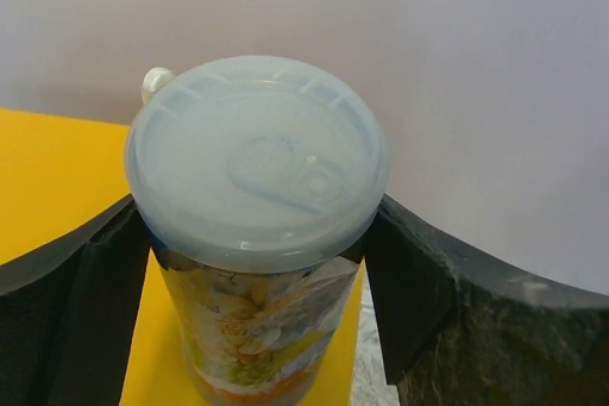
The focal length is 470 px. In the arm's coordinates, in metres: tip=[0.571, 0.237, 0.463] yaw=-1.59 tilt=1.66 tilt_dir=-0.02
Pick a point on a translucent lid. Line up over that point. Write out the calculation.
Translucent lid: at (257, 155)
Going straight down, the gripper lands at: (257, 198)
Offset right in the image ≈ 0.002 m
Offset up in the image ≈ -0.017 m, after correcting for the viewing angle (in raw pixels, the point is above the landing spot)
Image right, in the arm's axes = (cos(yaw), sin(yaw)) = (cos(-1.59), sin(-1.59)) = (-0.019, -1.000)
Image up, in the arm's axes = (-sin(yaw), cos(yaw)) = (1.000, -0.019)
Move = offset right · image right + offset up · image up = 0.002 · (-0.019, -1.000) + (-0.017) · (1.000, -0.019) = (-0.017, -0.002) m
Goal = tip + move = (0.571, 0.237) + (-0.017, -0.002) = (0.554, 0.235) m
Length of the move = √((-0.017)² + (-0.002)²) = 0.017 m
Lined up to begin with (within 0.02 m)? 0.017 < 0.02, so yes
